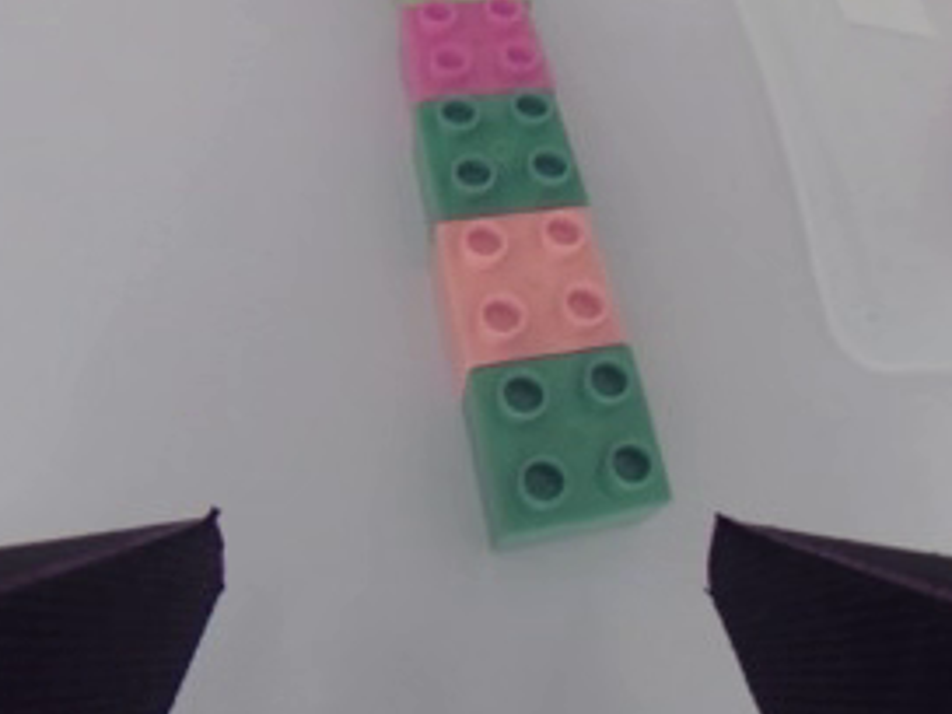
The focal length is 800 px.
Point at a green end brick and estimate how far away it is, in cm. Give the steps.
Location: (568, 439)
Endpoints: (477, 462), (652, 427)
Span in the image = sqrt((652 - 477)**2 + (462 - 427)**2) = 178 px
Actual span ~ 3.3 cm
Distance = focal length * actual span / span in the image = 800 * 3.3 / 178 = 14.8 cm
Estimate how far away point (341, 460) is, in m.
0.156
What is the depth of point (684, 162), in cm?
19.5
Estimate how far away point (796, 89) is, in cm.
21.1
